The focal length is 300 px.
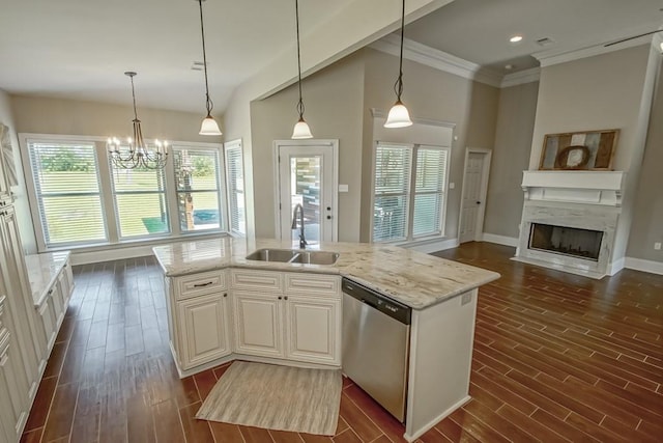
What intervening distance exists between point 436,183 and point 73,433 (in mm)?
5681

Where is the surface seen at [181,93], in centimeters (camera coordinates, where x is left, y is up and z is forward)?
(247, 211, 489)

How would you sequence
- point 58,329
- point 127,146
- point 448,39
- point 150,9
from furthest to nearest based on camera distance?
point 127,146 > point 448,39 > point 58,329 > point 150,9

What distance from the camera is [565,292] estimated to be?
3.97 metres

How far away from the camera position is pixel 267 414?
199 cm

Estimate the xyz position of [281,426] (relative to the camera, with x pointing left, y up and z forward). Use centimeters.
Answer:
(32, -131, 189)

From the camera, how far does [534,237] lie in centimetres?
532

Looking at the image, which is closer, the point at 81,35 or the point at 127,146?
the point at 81,35

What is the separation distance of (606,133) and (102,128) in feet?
26.2

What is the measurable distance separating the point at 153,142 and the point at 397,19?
4953mm

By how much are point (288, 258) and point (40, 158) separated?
4.77 metres

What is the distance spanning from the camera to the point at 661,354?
2645 millimetres

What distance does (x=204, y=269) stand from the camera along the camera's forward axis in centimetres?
222

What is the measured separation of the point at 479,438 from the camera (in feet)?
5.95

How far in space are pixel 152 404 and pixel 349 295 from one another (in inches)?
62.2

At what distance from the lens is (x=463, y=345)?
198cm

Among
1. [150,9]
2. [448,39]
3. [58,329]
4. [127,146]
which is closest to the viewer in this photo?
[150,9]

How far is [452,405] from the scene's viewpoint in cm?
201

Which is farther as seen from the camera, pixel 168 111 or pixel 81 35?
pixel 168 111

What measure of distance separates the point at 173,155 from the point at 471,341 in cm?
582

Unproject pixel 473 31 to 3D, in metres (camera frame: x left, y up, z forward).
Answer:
(-2.00, 2.67, 4.16)

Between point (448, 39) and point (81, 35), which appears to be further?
point (448, 39)

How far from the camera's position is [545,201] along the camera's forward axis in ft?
16.8
